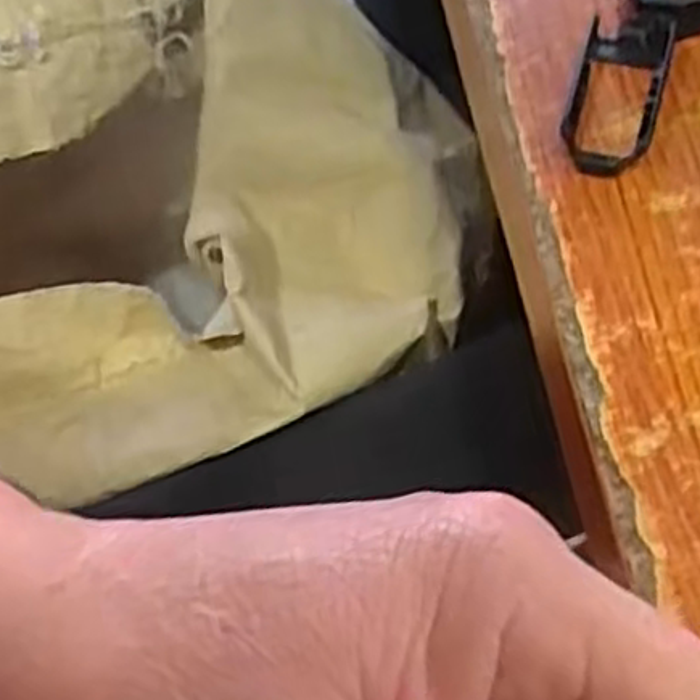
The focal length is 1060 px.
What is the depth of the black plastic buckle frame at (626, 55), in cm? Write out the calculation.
Edge pixels: (639, 18), (593, 177)
Real size ≈ 4.2 cm
Apparent size = sqrt((639 - 593)^2 + (177 - 18)^2) = 166 px
Depth = focal length * real size / apparent size = 1060 * 4.2 / 166 = 26.8 cm
